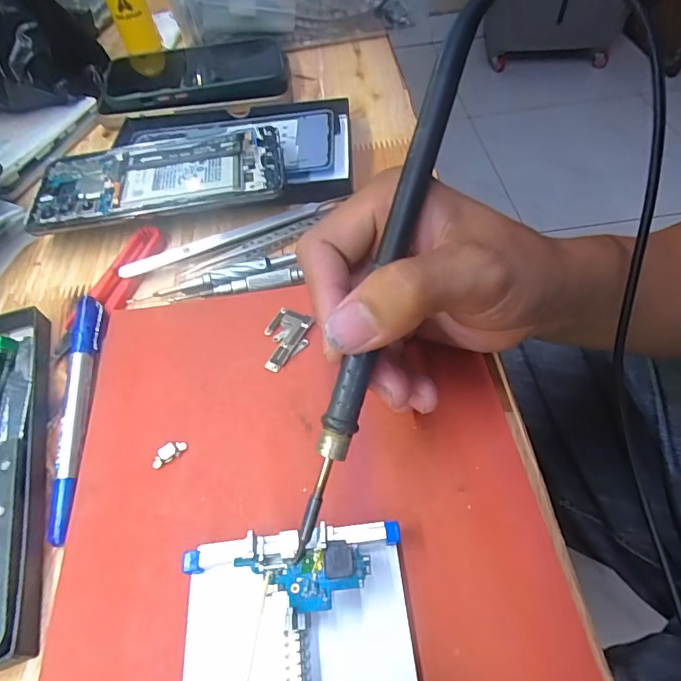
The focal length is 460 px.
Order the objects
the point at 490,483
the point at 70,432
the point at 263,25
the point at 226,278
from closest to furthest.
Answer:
the point at 490,483
the point at 70,432
the point at 226,278
the point at 263,25

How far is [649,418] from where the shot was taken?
366 mm

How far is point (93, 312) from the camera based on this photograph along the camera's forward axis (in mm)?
257

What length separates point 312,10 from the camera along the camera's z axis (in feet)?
1.350

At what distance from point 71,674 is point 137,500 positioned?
0.062 m

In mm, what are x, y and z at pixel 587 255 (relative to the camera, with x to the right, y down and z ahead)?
(111, -38, 208)

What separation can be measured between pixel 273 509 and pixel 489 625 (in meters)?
0.092

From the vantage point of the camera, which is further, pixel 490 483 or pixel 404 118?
pixel 404 118

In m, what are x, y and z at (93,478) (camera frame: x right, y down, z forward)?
(-0.111, 0.062, 0.208)

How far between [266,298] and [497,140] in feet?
4.592

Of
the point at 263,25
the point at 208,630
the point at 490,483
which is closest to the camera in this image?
the point at 208,630

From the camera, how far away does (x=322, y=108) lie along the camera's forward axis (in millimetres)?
357

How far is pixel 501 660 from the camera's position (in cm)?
16.0

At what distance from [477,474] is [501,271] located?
0.089 metres

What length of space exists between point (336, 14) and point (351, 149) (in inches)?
6.42

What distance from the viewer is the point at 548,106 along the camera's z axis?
1417mm

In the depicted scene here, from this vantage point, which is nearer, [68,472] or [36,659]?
[36,659]

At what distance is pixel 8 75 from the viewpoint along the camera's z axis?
1.120 ft

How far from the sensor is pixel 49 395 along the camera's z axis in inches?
9.59

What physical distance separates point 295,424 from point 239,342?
0.058 meters

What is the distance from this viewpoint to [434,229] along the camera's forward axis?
177 millimetres

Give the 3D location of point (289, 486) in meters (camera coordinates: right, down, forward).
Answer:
(-0.022, 0.063, 0.200)

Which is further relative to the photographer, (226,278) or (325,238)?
(226,278)
